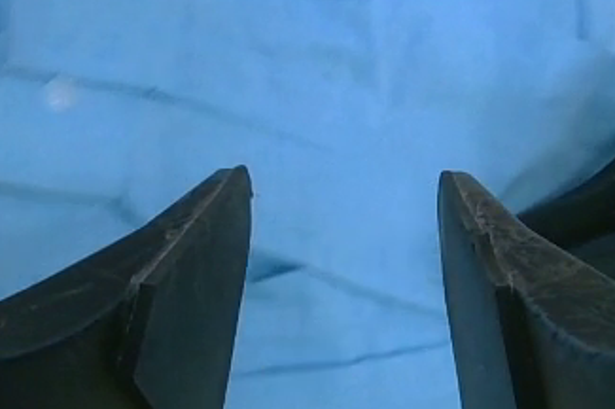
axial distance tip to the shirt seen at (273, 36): 5.2 in
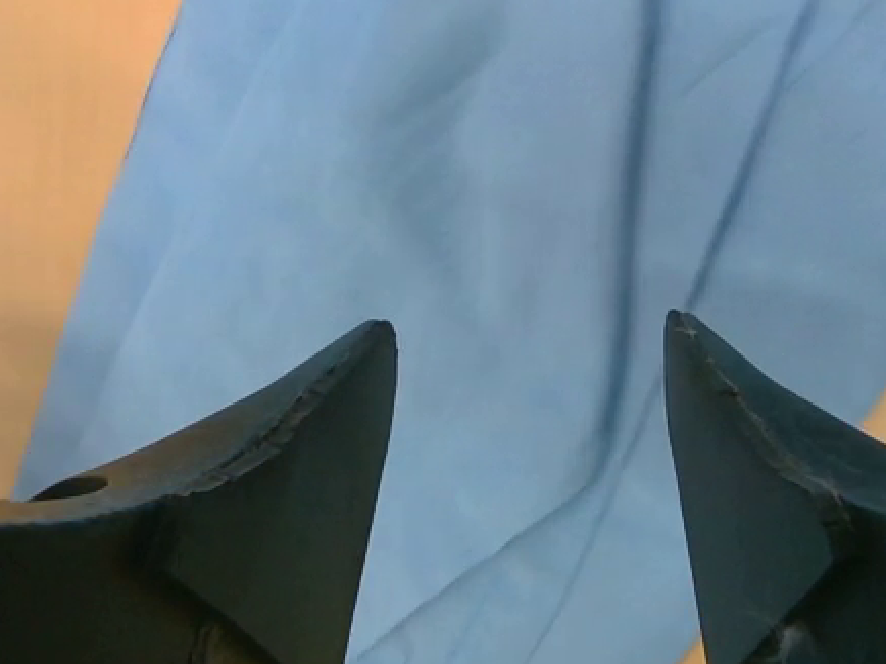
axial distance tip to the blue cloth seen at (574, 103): 4.0 in
